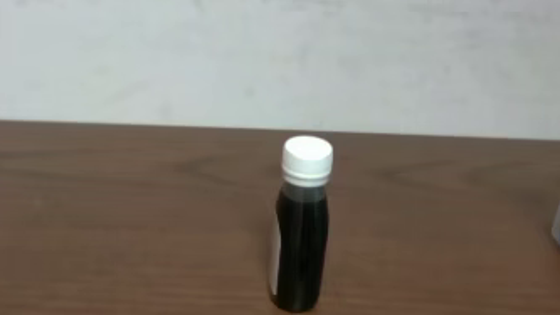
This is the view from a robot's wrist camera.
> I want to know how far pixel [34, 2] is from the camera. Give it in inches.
22.0 in
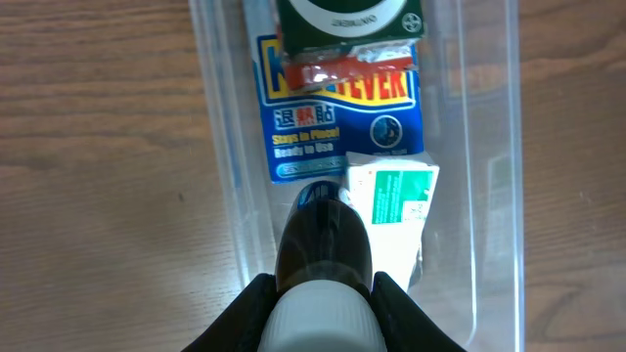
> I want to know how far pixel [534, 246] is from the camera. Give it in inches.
10.3 in
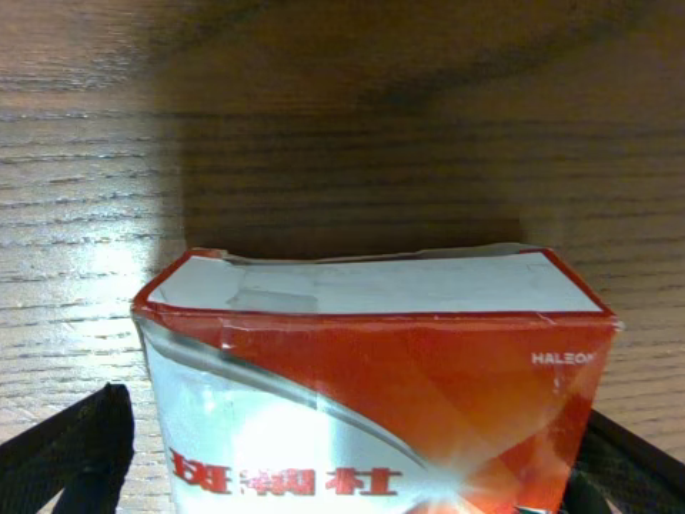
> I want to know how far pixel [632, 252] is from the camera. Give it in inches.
3.9 in
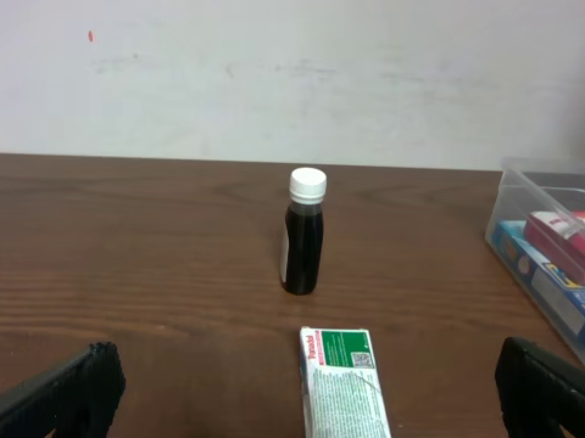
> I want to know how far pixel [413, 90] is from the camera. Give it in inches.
22.7 in
